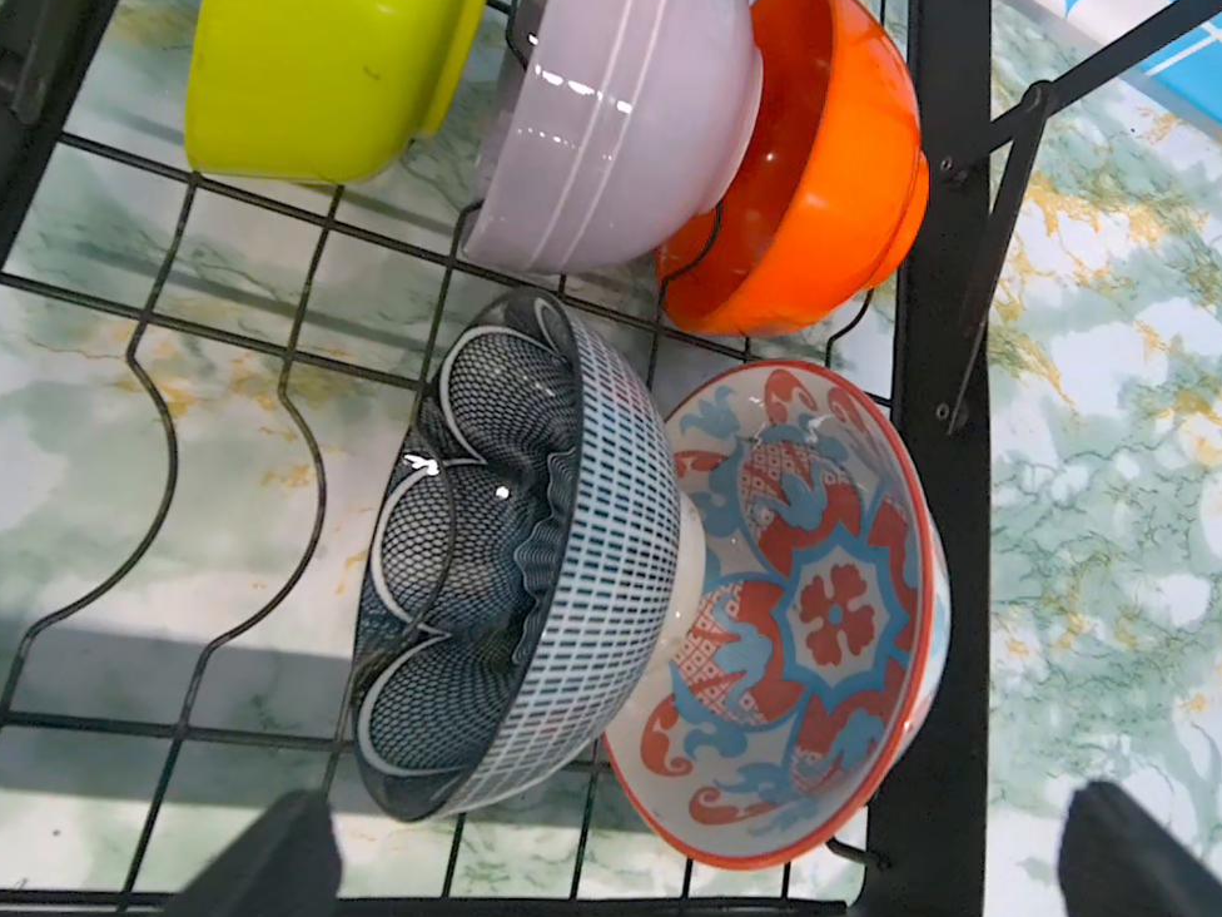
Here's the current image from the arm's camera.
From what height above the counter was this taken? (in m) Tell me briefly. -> The camera is 0.269 m above the counter.
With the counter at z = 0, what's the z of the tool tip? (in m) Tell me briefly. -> To bring its tips level with the counter, the hand must descend 0.175 m.
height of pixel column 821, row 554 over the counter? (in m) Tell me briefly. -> Measured up from the counter, pixel column 821, row 554 is at 0.050 m.
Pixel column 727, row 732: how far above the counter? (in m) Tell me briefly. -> Measured up from the counter, pixel column 727, row 732 is at 0.035 m.
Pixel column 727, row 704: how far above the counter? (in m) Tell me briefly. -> Pixel column 727, row 704 is 0.029 m above the counter.
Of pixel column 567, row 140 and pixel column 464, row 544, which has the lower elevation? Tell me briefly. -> Of pixel column 567, row 140 and pixel column 464, row 544, pixel column 464, row 544 is lower.
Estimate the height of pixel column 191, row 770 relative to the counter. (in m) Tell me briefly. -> Relative to the counter, the height of pixel column 191, row 770 is 0.000 m.
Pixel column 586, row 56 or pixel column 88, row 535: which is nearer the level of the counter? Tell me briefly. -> Of pixel column 586, row 56 and pixel column 88, row 535, pixel column 88, row 535 is lower.
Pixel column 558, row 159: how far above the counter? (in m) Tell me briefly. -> Relative to the counter, the height of pixel column 558, row 159 is 0.097 m.
